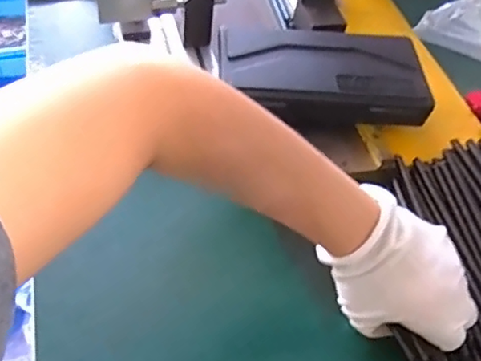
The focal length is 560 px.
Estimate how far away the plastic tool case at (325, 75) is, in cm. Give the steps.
Edges: (218, 71), (427, 83)
Physical size ≈ 20.9 cm
Size in pixels = √((427 − 218)² + (83 − 71)²) = 209 px
Depth = focal length × physical size / size in pixels = 560 × 20.9 / 209 = 56.0 cm
